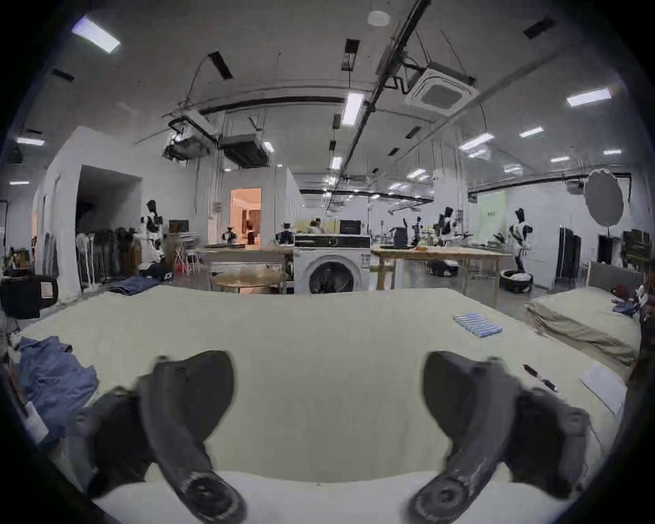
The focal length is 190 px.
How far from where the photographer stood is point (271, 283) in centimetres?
168.3

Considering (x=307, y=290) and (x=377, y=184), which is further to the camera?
(x=377, y=184)

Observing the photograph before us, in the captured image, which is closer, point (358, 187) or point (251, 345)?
point (251, 345)

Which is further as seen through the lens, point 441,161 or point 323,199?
point 323,199

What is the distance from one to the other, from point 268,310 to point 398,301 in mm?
573

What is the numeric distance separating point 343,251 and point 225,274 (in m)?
1.307

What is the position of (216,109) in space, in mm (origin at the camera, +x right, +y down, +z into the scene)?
(-2473, -3397, 2967)

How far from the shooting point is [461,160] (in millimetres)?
5323

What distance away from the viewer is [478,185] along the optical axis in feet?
21.848

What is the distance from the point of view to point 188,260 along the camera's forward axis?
3781 millimetres

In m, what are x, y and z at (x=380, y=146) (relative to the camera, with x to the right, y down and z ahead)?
(2.539, -5.538, 8.070)

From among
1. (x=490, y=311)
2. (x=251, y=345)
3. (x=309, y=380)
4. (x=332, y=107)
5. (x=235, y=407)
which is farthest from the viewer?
(x=332, y=107)

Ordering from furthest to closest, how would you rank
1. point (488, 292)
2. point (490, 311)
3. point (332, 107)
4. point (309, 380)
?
point (332, 107), point (488, 292), point (490, 311), point (309, 380)

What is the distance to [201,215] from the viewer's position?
5246 mm

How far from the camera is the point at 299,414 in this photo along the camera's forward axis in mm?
273

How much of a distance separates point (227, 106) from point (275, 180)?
3.165 meters

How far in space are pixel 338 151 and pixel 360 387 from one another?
32.226 feet

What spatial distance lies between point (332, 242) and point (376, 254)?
0.377 m

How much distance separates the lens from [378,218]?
331.26 inches

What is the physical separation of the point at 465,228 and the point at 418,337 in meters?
6.925

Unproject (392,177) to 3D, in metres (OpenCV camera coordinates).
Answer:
(3.165, -4.109, 8.543)

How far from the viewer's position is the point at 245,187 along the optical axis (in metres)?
5.972

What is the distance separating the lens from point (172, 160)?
4213 millimetres
